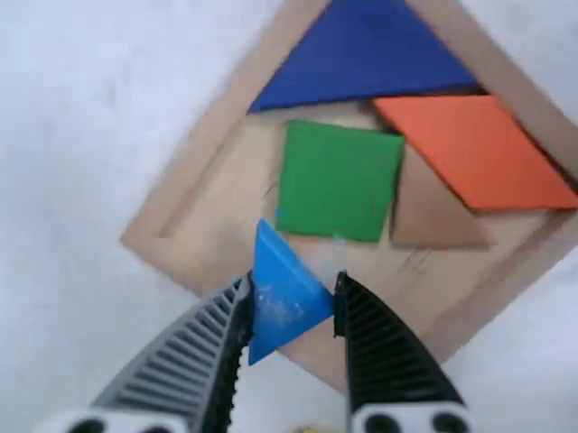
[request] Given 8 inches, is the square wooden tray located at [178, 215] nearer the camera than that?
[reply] Yes.
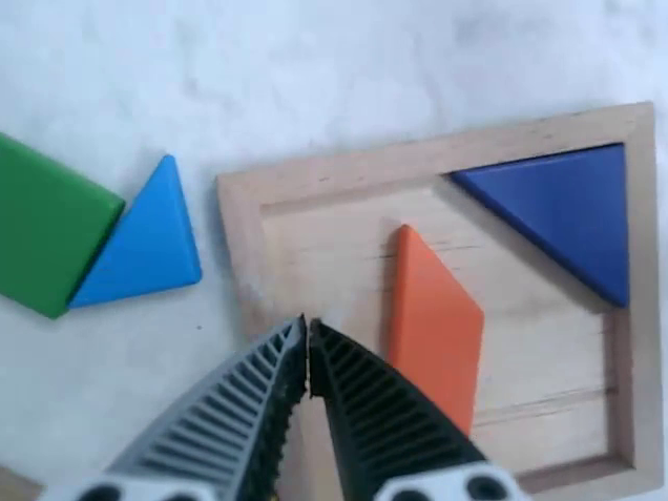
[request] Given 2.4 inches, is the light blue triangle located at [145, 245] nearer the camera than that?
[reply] No.
